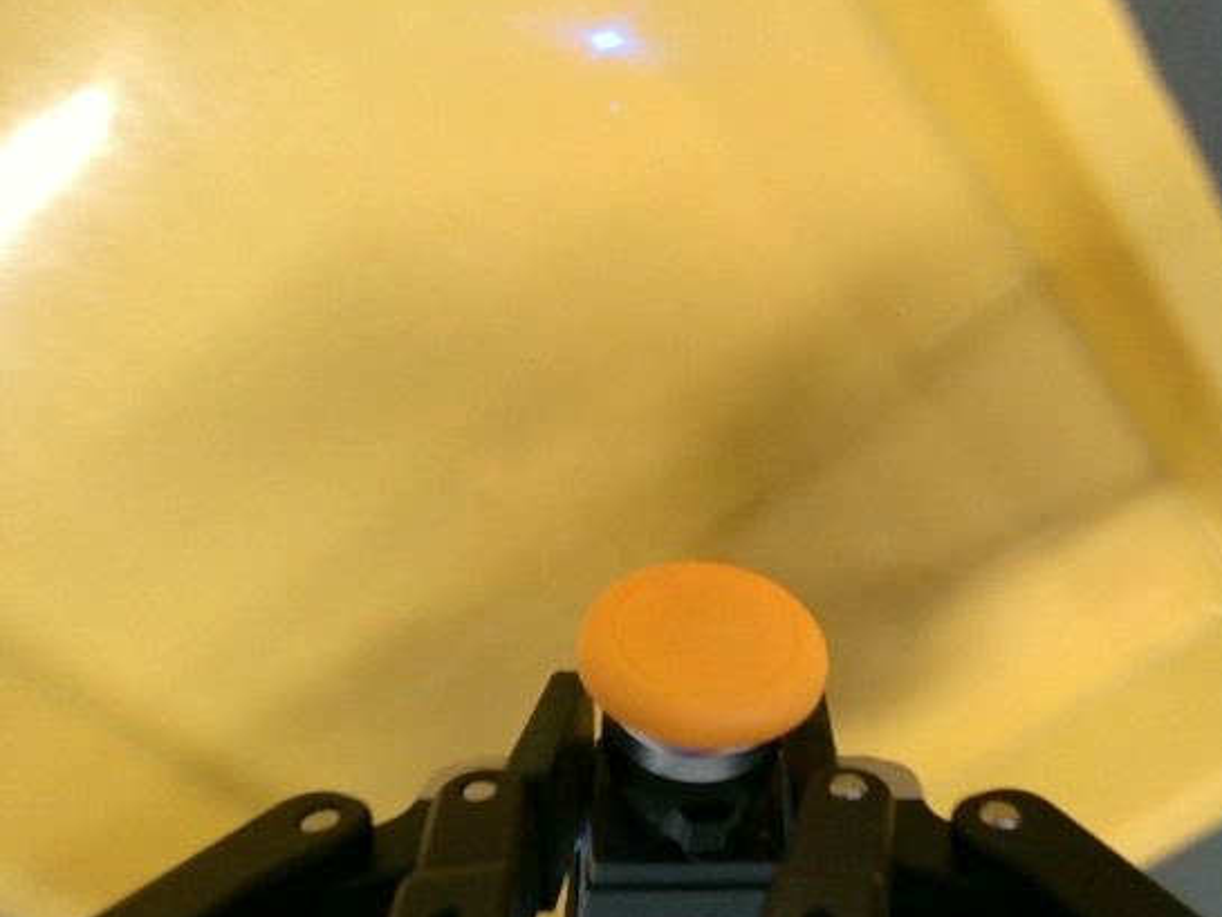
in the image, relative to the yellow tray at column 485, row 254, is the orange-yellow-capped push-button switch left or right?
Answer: right
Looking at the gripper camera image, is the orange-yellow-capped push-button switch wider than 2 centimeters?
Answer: Yes
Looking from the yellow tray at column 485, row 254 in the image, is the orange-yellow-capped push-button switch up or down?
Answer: down
